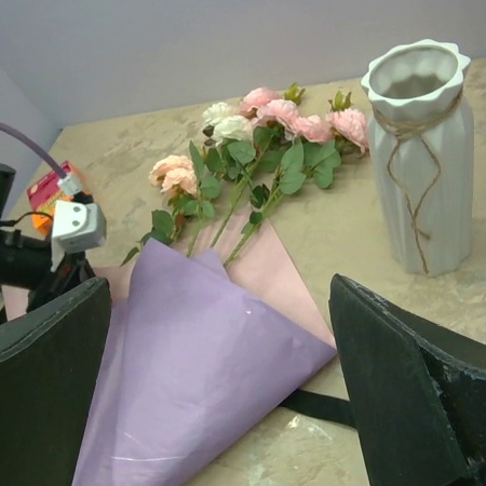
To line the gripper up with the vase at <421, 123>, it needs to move 14.4 centimetres to the right.
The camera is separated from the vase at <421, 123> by 30.3 centimetres.
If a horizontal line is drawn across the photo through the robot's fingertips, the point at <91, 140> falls above it.
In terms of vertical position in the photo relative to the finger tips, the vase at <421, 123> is further up.
